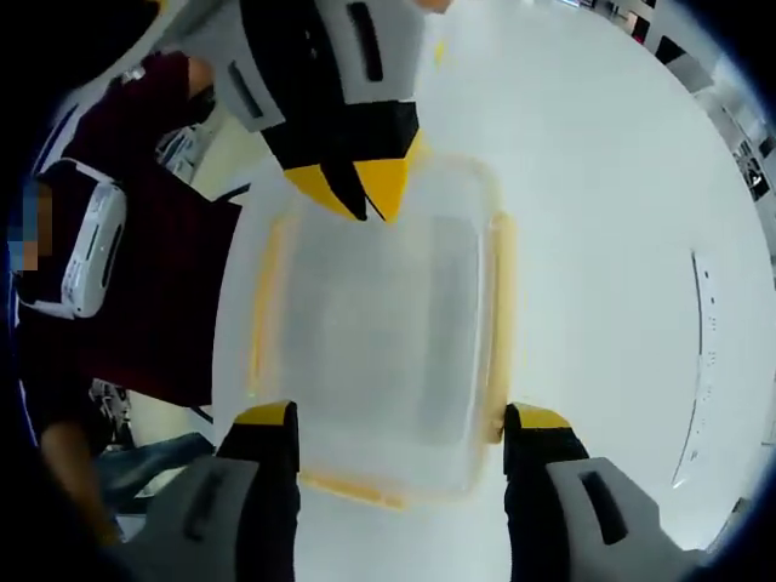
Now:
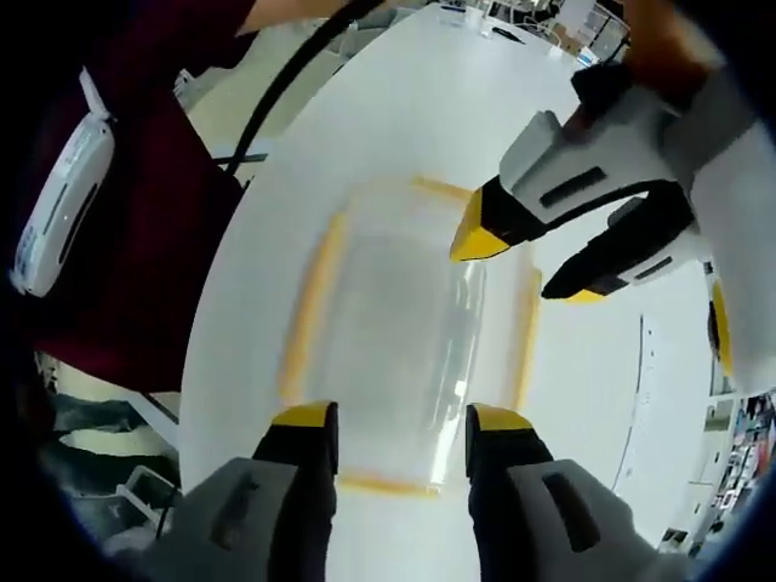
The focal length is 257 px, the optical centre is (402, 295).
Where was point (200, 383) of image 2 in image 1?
[222, 393]
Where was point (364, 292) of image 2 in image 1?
[345, 284]
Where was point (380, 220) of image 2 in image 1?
hidden
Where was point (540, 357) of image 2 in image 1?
[565, 327]
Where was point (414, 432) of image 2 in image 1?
[413, 428]
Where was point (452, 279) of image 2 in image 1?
[439, 251]
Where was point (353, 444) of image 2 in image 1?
[352, 442]
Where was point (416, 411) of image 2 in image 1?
[413, 405]
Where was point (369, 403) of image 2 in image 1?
[362, 399]
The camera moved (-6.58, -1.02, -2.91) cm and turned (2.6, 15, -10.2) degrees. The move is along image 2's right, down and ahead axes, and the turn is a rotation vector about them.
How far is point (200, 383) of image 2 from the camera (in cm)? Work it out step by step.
In image 1: (222, 393)
Lens distortion: too large to triangulate
Depth ≈ 17.9 cm
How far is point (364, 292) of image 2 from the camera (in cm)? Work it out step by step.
In image 1: (345, 284)
Lens distortion: small
With the camera's turn undone = (345, 284) rotated by (-2.6, -15, 10.2) degrees = (271, 278)
Shift in x = 271 − 364 = -93 px
Pixels from centre = 271 − 402 = -131 px
Depth = (focal length × move right − pixels from centre × move ahead) ÷ shift = (257 × (-6.58) − (-131) × (-2.91)) ÷ (-93) = (-1691.06 − 381.21) ÷ (-93) = -2072.27 ÷ (-93) = 22.3 cm
